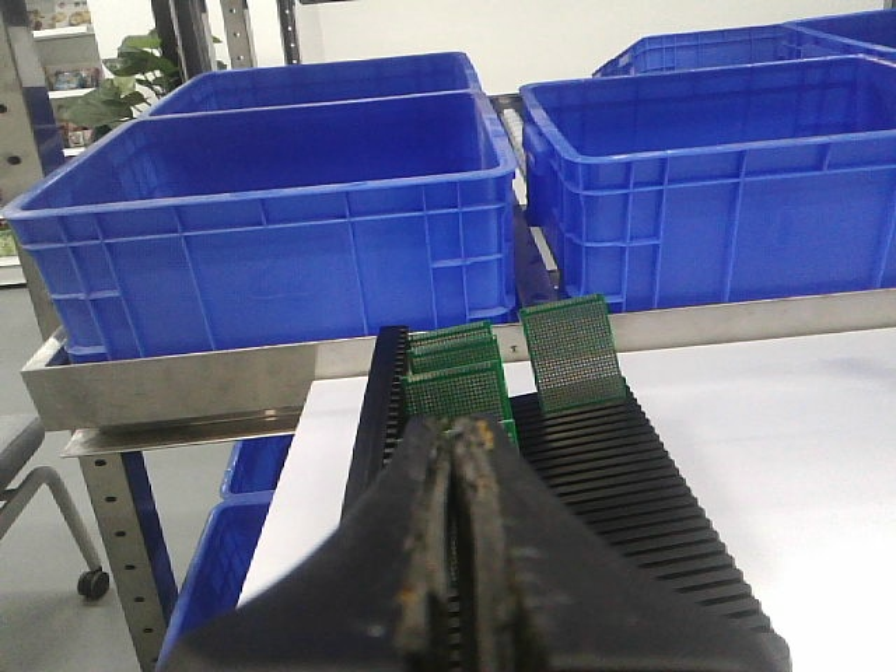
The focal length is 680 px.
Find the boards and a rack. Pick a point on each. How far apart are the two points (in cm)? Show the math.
Boards: pixel (571, 353), depth ≈ 47.7 cm
Rack: pixel (660, 490), depth ≈ 37.8 cm
Offset in the image plane ≈ 7.4 cm
Depth offset = 47.7 − 37.8 = 9.9 cm
Total distance = √(offset in the image plane² + depth offset²) = √(7.4² + 9.9²) = 12.4 cm
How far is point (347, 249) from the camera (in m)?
0.58
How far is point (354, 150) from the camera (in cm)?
84.7
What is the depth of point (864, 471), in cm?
43.5
